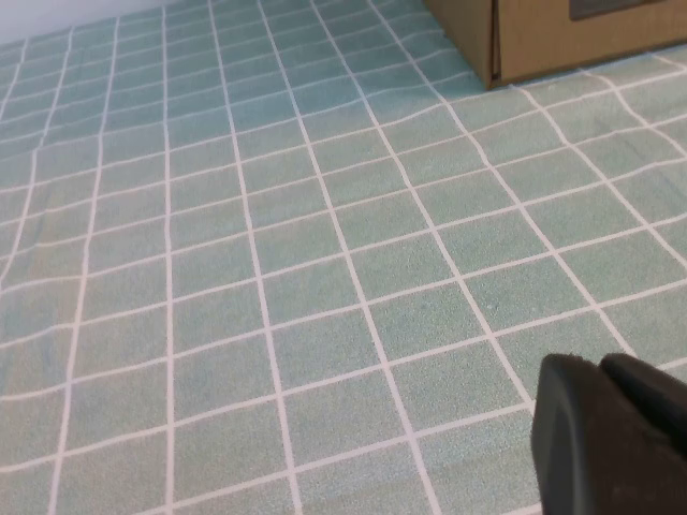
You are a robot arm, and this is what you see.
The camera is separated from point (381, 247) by 33.1 centimetres.
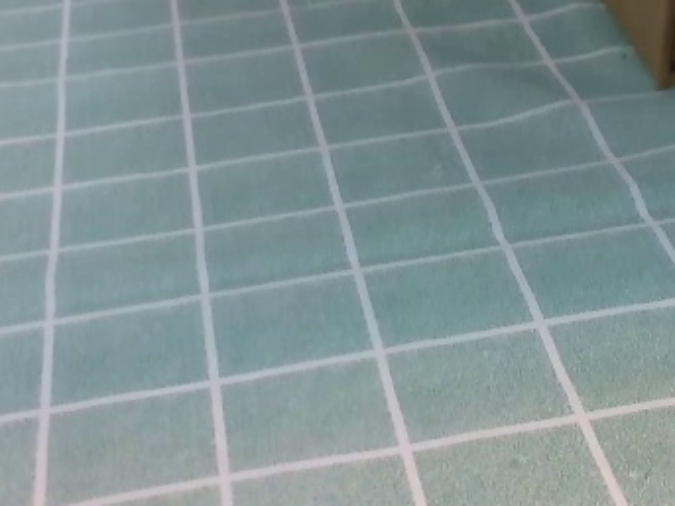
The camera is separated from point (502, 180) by 39.3 centimetres.
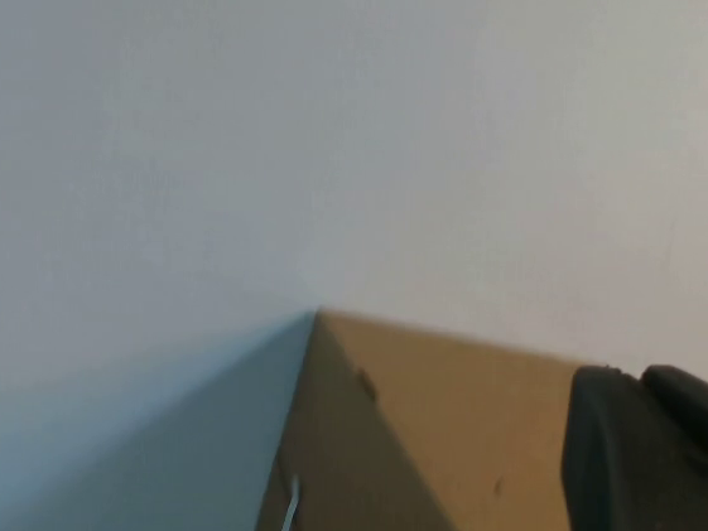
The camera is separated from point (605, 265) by 52.3 centimetres.
